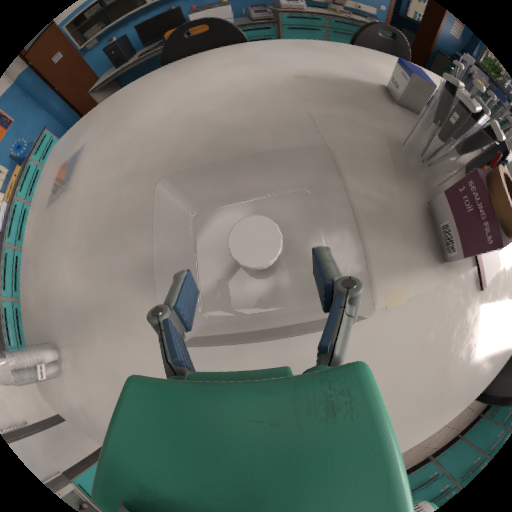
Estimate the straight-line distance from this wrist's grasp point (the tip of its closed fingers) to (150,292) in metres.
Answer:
0.20

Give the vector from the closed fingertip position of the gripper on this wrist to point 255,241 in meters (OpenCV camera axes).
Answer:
(0.002, -0.029, 0.052)

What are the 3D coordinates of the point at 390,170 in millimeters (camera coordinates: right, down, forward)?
(231, -147, 241)

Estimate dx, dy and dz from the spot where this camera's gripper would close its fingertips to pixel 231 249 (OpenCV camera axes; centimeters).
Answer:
(-2.1, -2.1, 5.3)

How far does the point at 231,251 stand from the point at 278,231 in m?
0.05

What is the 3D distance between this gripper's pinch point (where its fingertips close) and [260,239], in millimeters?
61

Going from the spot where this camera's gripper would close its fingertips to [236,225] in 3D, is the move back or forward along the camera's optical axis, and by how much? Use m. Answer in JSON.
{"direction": "forward", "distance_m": 0.057}

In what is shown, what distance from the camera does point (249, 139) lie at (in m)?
0.28

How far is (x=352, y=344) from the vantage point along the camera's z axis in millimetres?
207

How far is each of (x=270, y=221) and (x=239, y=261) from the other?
4.9 centimetres

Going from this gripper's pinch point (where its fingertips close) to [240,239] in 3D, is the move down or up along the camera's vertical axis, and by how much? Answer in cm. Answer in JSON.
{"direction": "up", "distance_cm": 3.1}

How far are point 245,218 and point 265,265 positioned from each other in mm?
51

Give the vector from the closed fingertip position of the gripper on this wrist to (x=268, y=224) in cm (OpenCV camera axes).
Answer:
(1.5, -4.5, 5.4)

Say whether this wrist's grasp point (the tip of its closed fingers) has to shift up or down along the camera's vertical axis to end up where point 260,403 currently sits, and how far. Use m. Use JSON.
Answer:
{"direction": "down", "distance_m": 0.018}

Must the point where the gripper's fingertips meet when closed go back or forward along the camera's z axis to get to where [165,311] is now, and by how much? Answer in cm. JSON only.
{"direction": "back", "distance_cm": 3.6}

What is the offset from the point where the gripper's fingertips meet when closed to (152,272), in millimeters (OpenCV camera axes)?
(-154, 10, 128)

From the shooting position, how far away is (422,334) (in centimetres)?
19.2

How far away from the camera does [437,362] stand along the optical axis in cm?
17.6

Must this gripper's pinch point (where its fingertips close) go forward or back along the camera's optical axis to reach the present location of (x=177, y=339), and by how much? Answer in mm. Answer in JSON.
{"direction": "back", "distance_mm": 45}

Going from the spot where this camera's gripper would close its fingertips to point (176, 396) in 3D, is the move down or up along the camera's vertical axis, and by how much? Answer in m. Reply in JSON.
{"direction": "down", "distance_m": 0.021}
